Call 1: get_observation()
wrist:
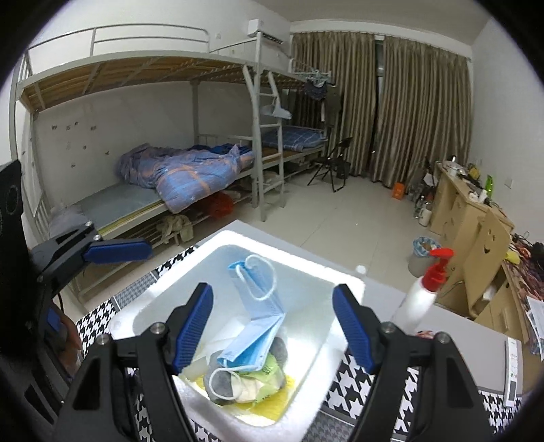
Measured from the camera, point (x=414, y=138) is 8.4 feet away.
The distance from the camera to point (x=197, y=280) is 0.7 feet.
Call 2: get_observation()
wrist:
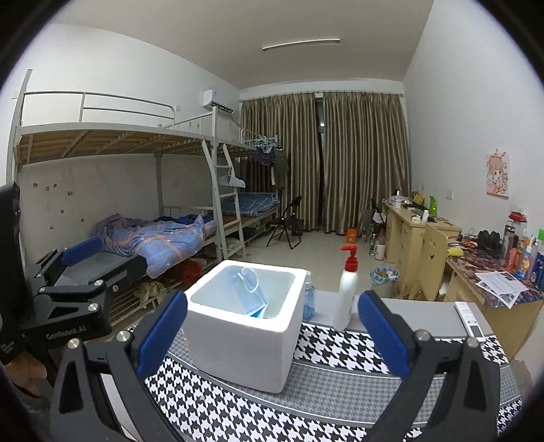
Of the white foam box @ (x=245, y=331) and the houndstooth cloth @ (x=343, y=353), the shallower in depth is the white foam box.
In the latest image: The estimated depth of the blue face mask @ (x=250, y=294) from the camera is 1.3 feet.
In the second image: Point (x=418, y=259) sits 5.0 feet from the camera.
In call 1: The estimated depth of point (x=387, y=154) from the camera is 9.7 feet.
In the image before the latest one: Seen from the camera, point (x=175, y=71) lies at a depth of 4.3 feet.
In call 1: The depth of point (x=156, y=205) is 4.2 feet.
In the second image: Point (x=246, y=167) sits 13.8 feet from the camera.
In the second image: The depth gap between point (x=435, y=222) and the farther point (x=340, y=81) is 5.0 feet.
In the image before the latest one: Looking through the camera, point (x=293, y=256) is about 0.7 feet away.
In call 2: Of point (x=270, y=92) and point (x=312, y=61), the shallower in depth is point (x=312, y=61).
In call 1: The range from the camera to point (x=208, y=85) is 6.9 feet.
